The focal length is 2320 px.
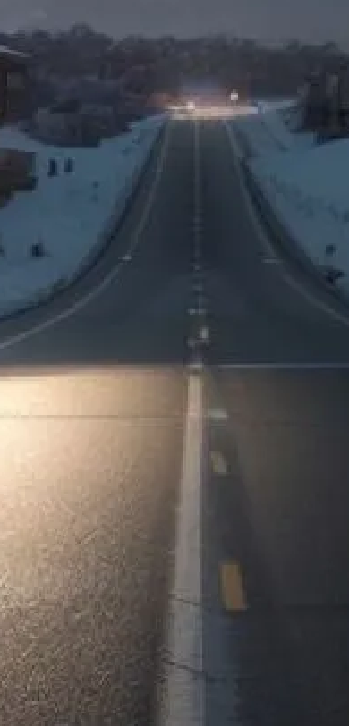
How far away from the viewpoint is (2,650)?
959cm

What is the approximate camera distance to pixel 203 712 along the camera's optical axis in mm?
8663

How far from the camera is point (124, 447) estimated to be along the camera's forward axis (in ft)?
60.4

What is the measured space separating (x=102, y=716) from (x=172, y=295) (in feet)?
154

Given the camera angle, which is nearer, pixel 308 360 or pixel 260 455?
pixel 260 455

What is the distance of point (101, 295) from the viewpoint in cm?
5588

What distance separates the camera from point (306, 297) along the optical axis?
5528cm

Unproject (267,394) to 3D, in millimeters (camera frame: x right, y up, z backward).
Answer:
(991, -333, -24784)

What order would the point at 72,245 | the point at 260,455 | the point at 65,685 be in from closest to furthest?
1. the point at 65,685
2. the point at 260,455
3. the point at 72,245

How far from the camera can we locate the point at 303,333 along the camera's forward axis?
4018cm

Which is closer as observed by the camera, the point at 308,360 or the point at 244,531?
the point at 244,531

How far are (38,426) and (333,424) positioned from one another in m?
2.59

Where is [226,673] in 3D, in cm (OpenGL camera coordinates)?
(21, -124, -933)

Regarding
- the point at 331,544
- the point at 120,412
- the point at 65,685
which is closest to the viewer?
the point at 65,685

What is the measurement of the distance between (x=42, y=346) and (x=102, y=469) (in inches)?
777

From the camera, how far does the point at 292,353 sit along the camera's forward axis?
33.8 meters

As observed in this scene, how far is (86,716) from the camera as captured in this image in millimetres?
8457

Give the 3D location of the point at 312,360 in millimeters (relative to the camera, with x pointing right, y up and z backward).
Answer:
(1888, 37, -31873)

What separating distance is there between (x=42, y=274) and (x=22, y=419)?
42.6 m

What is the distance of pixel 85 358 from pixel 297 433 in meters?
13.2

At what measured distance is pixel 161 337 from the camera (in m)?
39.1

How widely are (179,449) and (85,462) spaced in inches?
56.5
